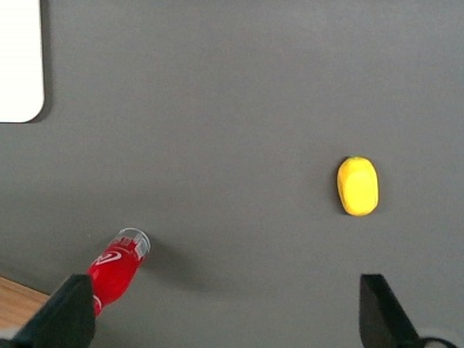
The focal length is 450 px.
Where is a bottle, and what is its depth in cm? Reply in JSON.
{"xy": [112, 270], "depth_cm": 52.6}
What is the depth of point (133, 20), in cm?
60.1
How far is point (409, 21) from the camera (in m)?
0.599
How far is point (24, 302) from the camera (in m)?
0.624
